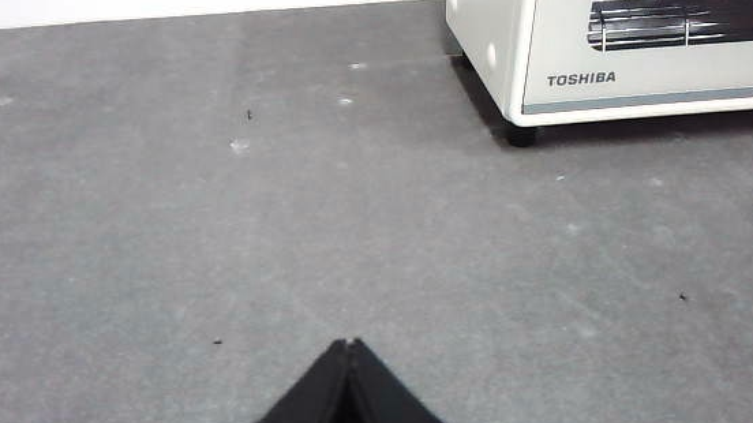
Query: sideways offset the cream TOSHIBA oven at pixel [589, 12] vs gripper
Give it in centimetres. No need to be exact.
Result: right 13
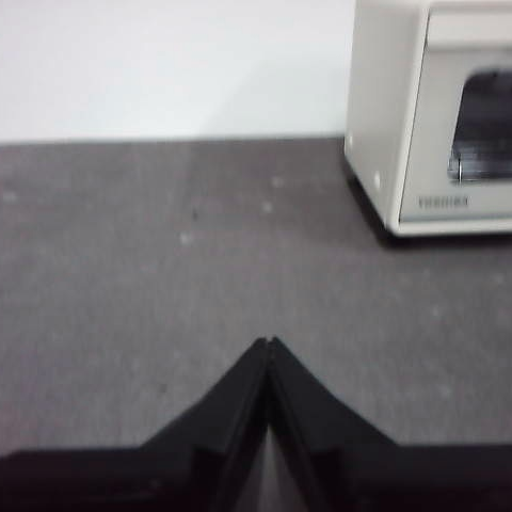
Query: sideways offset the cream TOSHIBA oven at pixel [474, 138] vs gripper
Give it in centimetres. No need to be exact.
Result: right 15
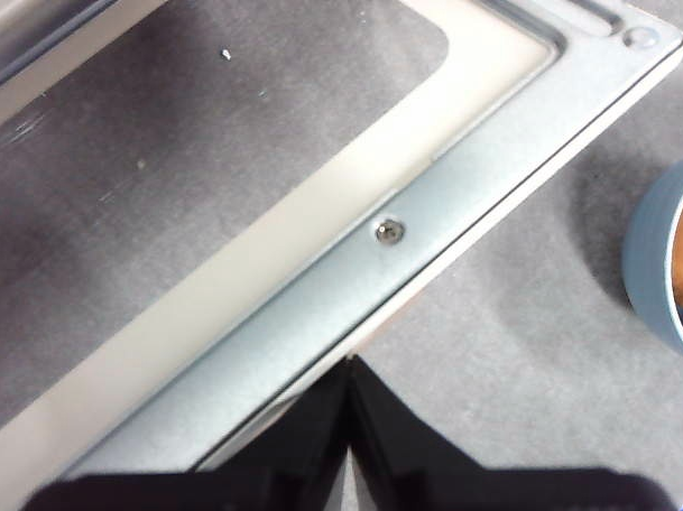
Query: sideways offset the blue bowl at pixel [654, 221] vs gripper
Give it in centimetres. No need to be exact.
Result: right 15
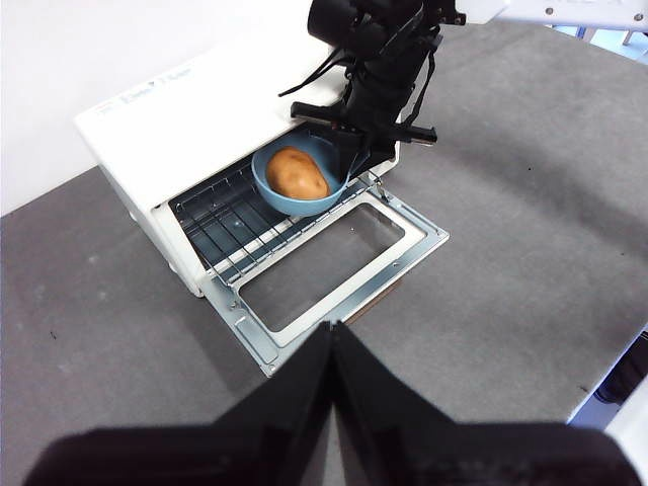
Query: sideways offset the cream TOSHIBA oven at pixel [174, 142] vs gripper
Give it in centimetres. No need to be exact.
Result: left 17
